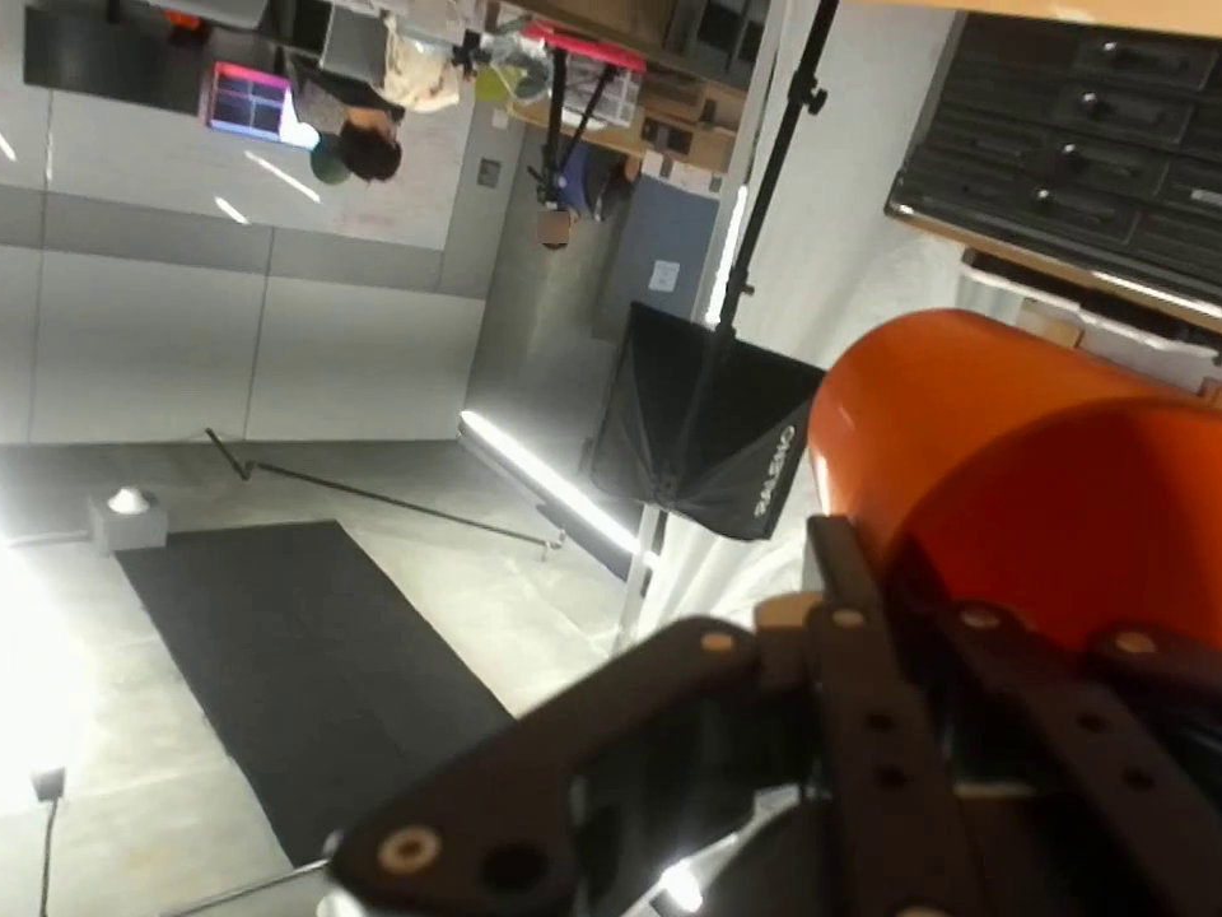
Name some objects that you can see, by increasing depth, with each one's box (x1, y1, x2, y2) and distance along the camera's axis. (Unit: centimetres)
1. black light stand: [659, 0, 839, 501]; 127.6 cm
2. black softbox light: [591, 303, 824, 540]; 156.8 cm
3. black tripod: [528, 48, 620, 208]; 267.8 cm
4. computer monitor: [205, 62, 318, 149]; 500.8 cm
5. fluorescent ceiling light: [461, 410, 659, 571]; 562.5 cm

